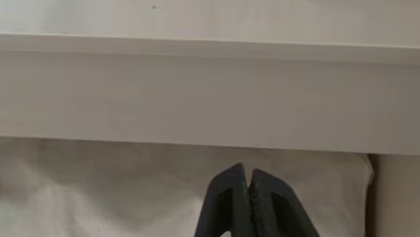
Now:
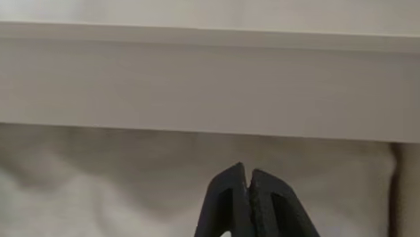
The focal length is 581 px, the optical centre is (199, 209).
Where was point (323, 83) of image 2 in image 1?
[284, 93]
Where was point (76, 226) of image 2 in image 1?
[48, 236]
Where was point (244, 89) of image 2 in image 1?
[204, 100]
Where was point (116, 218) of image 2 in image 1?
[87, 228]
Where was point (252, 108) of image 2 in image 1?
[213, 119]
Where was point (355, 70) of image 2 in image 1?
[316, 81]
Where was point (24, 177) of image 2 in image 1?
out of view
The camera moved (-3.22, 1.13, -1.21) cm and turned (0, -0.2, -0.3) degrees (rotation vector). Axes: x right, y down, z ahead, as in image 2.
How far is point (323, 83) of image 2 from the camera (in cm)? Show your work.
Same point in image 1: (284, 93)
Lens distortion: small
With the camera's turn undone = (284, 93) rotated by (0, 0.2, 0.3) degrees = (287, 93)
Disparity in x = 287 − 323 = -36 px
Pixels from centre = 287 − 199 = 88 px
Depth = (focal length × move right − pixels from centre × move ahead) ÷ disparity = (581 × (-3.22) − 88 × (-1.21)) ÷ (-36) = (-1870.82 − (-106.48)) ÷ (-36) = -1764.34 ÷ (-36) = 49.0 cm
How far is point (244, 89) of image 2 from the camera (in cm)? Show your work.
Same point in image 1: (204, 100)
Lens distortion: small
With the camera's turn undone = (204, 100) rotated by (0, 0.2, 0.3) degrees = (207, 100)
Disparity in x = 207 − 244 = -37 px
Pixels from centre = 207 − 199 = 8 px
Depth = (focal length × move right − pixels from centre × move ahead) ÷ disparity = (581 × (-3.22) − 8 × (-1.21)) ÷ (-37) = (-1870.82 − (-9.68)) ÷ (-37) = -1861.14 ÷ (-37) = 50.3 cm
